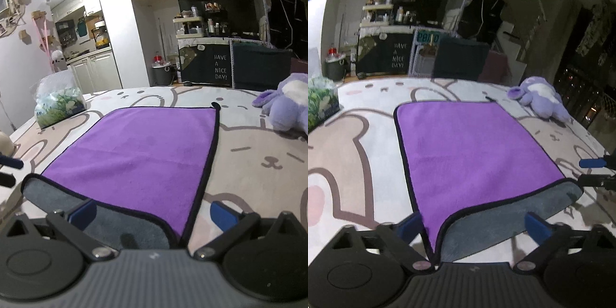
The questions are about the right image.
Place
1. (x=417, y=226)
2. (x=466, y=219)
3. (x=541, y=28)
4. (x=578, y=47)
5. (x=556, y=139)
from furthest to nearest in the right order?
(x=541, y=28) → (x=578, y=47) → (x=556, y=139) → (x=466, y=219) → (x=417, y=226)

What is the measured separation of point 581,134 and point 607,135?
6.235ft

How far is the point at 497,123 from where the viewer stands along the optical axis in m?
0.398

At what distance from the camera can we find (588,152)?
0.455 meters

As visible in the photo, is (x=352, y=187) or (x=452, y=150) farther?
(x=452, y=150)

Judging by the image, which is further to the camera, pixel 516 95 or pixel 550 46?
pixel 550 46

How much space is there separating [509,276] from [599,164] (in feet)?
1.053

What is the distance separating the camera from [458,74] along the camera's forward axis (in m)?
1.178

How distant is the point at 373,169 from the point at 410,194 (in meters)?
0.070

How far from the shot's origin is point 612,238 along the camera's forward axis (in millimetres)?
59

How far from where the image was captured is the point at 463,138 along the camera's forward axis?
31.9cm

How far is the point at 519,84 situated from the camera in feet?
8.539

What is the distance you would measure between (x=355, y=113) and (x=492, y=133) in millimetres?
292

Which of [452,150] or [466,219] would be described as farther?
[452,150]

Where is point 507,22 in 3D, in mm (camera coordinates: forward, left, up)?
(1674, -505, 1627)

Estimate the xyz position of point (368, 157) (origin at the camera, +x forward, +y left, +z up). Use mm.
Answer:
(242, 142, -3)

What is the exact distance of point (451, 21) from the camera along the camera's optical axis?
1645 mm

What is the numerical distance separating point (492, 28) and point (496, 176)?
6.797 feet

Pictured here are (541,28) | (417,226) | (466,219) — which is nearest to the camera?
(417,226)

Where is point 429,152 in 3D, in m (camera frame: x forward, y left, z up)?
(0.272, 0.050, 0.002)

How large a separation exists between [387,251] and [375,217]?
13.3cm

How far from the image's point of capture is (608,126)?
1710 mm

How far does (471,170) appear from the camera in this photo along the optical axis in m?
0.263
